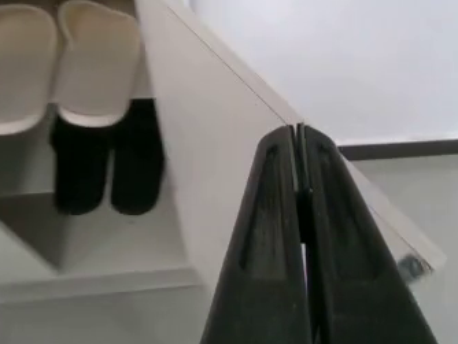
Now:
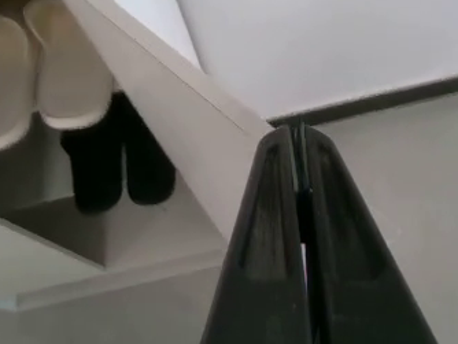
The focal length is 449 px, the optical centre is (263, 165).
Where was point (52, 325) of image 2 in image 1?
out of view
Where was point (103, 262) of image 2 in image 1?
[59, 266]
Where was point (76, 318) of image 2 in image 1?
[13, 323]
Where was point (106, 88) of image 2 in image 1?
[127, 93]
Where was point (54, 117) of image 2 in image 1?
[71, 112]
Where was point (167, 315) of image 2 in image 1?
[113, 332]
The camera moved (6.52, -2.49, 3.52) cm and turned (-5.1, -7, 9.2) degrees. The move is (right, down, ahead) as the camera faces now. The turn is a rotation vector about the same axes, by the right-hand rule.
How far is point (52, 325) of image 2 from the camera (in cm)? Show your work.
Same point in image 1: out of view, so can't triangulate
Estimated depth ≈ 105.0 cm
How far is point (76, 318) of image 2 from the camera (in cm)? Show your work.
Same point in image 1: (13, 323)
Lens distortion: small
With the camera's turn undone = (13, 323) rotated by (5.1, 7, -9.2) degrees = (109, 303)
Disparity in x = 109 − 76 = 33 px
Pixels from centre = 109 − 263 = -154 px
Depth = (focal length × move right − pixels from centre × move ahead) / disparity = (449 × 6.52 − (-154) × 3.52) / 33 = (2927.48 − (-542.08)) / 33 = 3469.56 / 33 = 105.1 cm
